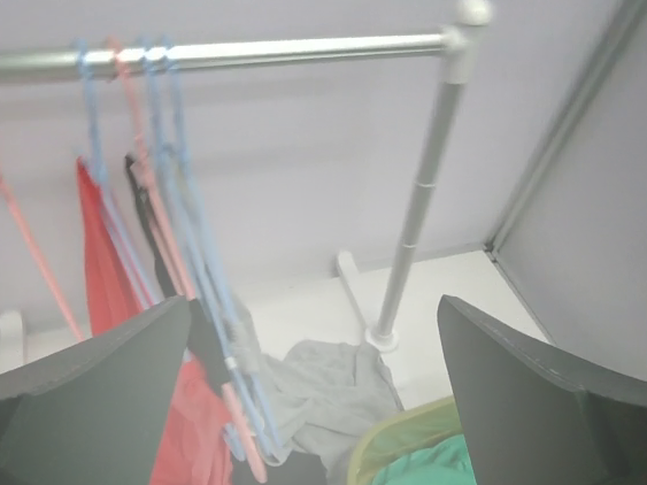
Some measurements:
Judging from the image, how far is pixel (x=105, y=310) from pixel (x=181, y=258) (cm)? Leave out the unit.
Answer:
26.6
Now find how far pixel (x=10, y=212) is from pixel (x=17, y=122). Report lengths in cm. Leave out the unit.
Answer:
13.1
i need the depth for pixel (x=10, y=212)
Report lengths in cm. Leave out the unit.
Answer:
55.4
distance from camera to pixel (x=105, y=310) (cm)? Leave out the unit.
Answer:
52.9
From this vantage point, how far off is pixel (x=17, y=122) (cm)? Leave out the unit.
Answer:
48.3
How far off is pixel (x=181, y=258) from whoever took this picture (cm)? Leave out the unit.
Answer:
32.6
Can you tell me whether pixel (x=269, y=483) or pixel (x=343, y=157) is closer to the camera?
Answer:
pixel (x=269, y=483)
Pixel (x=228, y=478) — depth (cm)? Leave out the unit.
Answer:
46.0
